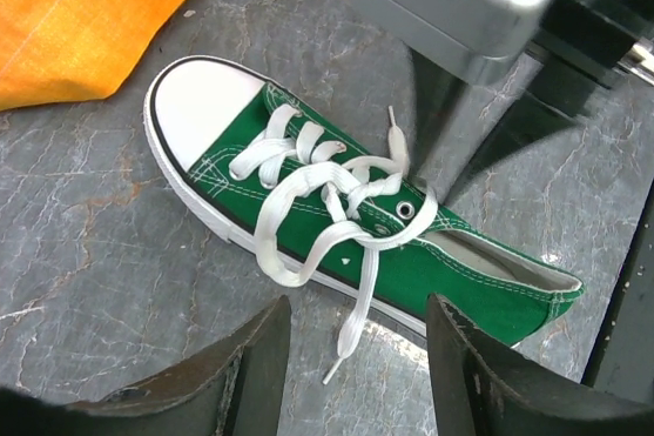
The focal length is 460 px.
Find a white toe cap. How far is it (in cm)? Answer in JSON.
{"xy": [200, 94], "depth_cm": 25.2}
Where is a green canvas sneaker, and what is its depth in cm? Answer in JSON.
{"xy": [240, 121], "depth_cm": 24.9}
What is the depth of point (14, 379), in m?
0.229
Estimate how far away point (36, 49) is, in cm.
24.0
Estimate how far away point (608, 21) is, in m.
0.128
